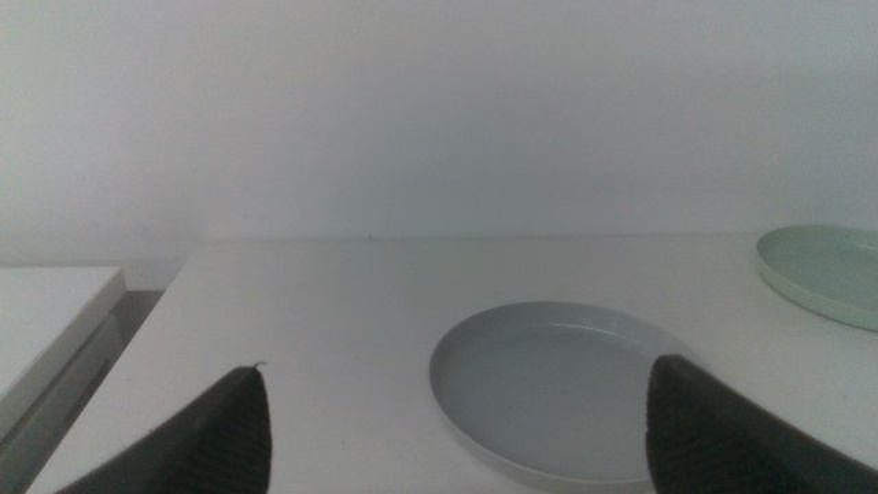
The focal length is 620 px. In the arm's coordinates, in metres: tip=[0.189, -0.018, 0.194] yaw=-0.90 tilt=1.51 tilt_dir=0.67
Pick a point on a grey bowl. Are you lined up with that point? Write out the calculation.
Grey bowl: pixel (563, 391)
Spot straight below the gripper: below the picture
Offset right in the picture ~ 0.082 m
Offset up in the picture ~ 0.230 m
Picture right, in the arm's axes = (cos(yaw), sin(yaw)) = (cos(-0.90), sin(-0.90)) = (0.622, -0.783)
Picture up, in the arm's axes = (-sin(yaw), cos(yaw)) = (0.783, 0.622)
Move = offset right * picture right + offset up * picture up = 0.082 * (0.622, -0.783) + 0.230 * (0.783, 0.622) = (0.231, 0.079) m
New position = tip + move = (0.189, -0.018) + (0.231, 0.079) = (0.420, 0.061) m
Length of the move = sqrt(0.231**2 + 0.079**2) = 0.244 m
Lined up (within 0.02 m)? 0.244 >= 0.02, so no
